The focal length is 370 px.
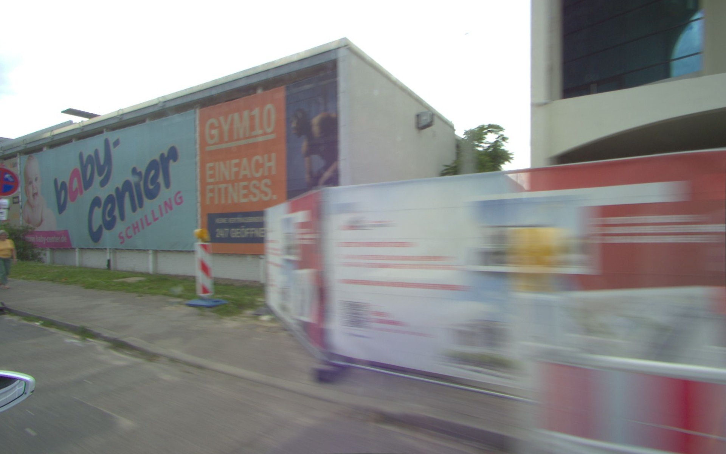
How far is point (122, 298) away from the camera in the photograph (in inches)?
327

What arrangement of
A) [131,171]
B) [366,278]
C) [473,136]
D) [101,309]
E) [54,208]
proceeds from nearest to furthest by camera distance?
[366,278]
[473,136]
[101,309]
[131,171]
[54,208]

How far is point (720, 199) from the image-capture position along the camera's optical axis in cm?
237

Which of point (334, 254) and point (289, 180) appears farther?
point (289, 180)

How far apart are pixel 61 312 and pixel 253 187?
8250mm

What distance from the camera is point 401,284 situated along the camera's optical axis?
11.7ft

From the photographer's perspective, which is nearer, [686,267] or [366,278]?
[686,267]

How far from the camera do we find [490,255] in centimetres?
314

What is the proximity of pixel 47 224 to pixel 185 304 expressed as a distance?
75.7ft

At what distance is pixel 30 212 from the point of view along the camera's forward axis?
25.2m

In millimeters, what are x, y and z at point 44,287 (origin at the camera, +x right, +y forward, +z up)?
(-8561, 9959, -1388)

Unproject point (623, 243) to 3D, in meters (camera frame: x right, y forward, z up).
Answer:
(1.86, 2.65, -0.07)

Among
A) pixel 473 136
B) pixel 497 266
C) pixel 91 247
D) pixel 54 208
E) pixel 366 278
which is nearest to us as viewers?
pixel 497 266

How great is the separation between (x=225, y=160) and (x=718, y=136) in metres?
16.9

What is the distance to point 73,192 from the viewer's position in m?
21.9

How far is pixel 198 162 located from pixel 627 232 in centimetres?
1659

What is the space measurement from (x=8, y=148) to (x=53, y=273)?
2141cm

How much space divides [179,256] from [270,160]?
282 inches

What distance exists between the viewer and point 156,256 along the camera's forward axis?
18.2m

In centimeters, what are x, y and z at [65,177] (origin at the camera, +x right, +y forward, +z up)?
(-1788, 2231, 328)

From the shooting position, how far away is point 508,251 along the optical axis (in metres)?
3.03

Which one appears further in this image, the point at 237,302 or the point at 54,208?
the point at 54,208

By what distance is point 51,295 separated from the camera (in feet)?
28.8
